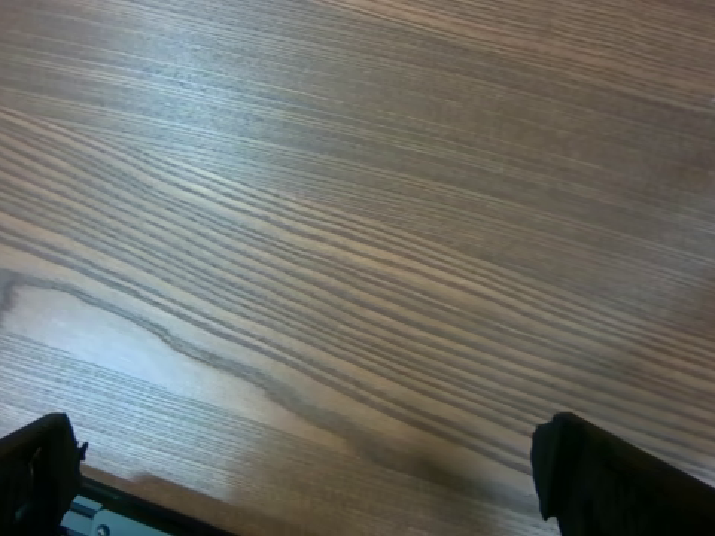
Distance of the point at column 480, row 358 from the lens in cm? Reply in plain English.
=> Depth: 31.2 cm.
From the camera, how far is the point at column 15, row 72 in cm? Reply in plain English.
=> Roughly 30.9 cm.
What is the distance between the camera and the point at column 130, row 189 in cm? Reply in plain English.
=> The camera is 31.2 cm from the point at column 130, row 189.
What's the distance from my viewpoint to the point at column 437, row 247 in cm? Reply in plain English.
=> Roughly 30.9 cm.
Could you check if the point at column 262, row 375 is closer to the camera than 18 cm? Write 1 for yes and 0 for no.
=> 0
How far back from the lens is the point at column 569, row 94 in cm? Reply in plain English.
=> I'd estimate 30.1 cm.
